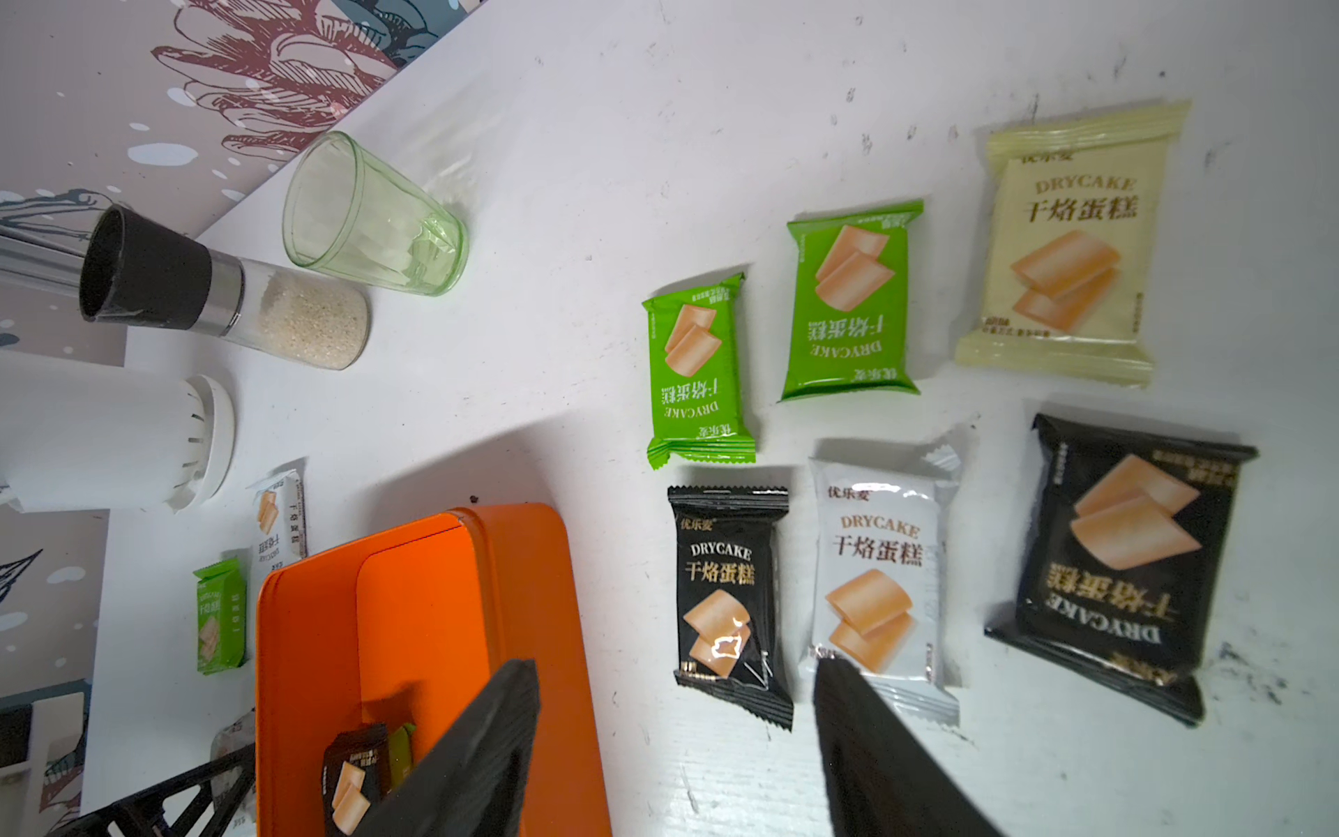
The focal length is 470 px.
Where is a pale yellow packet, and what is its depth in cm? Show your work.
Position in the image: (1076, 172)
Edges: (1052, 372), (1088, 118)
Size in pixels = √((1088 − 1052)² + (372 − 118)²) = 257 px
Real size ≈ 8.4 cm
Depth = focal length × real size ÷ size in pixels = 470 × 8.4 ÷ 257 = 15.4 cm
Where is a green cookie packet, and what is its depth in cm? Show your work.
Position in the image: (848, 333)
Edges: (850, 390), (853, 214)
Size in pixels = √((853 − 850)² + (390 − 214)²) = 176 px
Real size ≈ 6.8 cm
Depth = focal length × real size ÷ size in pixels = 470 × 6.8 ÷ 176 = 18.2 cm
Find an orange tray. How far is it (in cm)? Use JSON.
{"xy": [392, 623], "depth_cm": 30.4}
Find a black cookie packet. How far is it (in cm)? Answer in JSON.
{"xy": [1132, 513], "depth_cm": 14.6}
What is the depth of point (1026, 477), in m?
0.170
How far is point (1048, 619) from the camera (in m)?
0.151
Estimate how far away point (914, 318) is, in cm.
19.3
